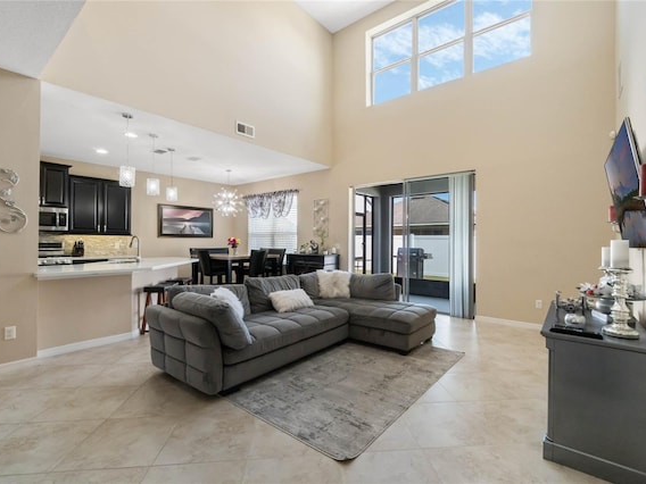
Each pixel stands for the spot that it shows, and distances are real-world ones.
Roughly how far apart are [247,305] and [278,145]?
3.18 meters

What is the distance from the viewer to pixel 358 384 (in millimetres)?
2693

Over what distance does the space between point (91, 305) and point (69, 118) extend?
8.19 feet

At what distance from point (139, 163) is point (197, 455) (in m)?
6.21

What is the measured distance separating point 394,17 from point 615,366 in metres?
6.50

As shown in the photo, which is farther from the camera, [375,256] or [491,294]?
[375,256]

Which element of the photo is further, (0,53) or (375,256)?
(375,256)

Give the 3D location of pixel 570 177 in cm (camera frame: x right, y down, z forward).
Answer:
(328, -85, 405)

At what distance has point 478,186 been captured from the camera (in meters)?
4.78

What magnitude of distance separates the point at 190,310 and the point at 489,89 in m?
5.14

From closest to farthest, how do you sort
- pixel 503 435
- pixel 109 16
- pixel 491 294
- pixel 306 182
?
pixel 503 435 < pixel 109 16 < pixel 491 294 < pixel 306 182

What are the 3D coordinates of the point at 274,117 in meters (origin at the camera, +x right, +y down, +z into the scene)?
(-0.84, -2.20, 5.50)

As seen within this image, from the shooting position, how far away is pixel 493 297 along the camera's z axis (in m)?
4.69

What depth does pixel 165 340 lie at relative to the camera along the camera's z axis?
2786mm

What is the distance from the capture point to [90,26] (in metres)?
3.41

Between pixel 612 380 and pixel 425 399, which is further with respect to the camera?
pixel 425 399

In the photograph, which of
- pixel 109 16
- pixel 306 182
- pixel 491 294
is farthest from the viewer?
pixel 306 182

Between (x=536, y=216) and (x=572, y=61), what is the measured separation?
6.81 ft

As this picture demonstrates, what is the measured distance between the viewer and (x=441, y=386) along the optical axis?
265 centimetres

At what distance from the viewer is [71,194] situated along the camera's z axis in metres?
5.96

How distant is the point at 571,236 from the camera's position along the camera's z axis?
13.3 feet

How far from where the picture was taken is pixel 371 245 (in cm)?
776

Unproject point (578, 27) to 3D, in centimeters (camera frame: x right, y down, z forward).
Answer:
(337, -283, 403)
